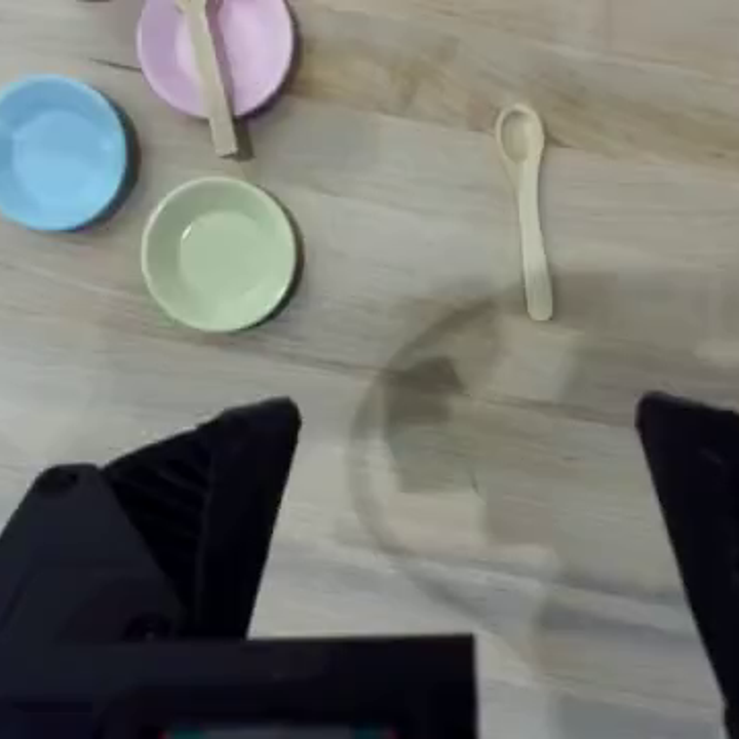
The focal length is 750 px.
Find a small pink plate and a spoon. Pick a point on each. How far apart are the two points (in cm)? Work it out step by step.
Small pink plate: pixel (259, 52), depth ≈ 38.0 cm
Spoon: pixel (520, 130), depth ≈ 38.3 cm
Offset in the image plane ≈ 13.8 cm
Depth offset = 38.3 − 38.0 = 0.3 cm
Total distance = √(offset in the image plane² + depth offset²) = √(13.8² + 0.3²) = 13.8 cm
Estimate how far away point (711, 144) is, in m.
0.384
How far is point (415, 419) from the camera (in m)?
0.395
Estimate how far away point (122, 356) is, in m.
0.397
